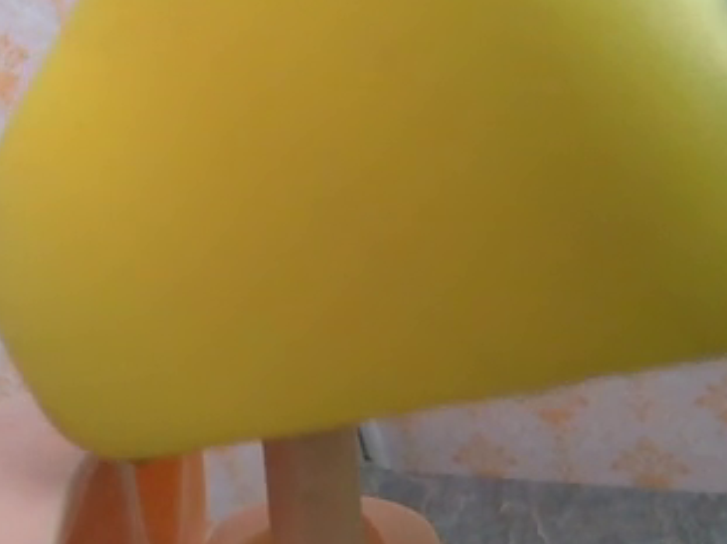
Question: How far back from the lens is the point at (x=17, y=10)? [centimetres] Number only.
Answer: 57.9

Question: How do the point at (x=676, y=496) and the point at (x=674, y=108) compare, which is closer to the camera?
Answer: point at (x=674, y=108)

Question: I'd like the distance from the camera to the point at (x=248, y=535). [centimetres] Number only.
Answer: 8.1

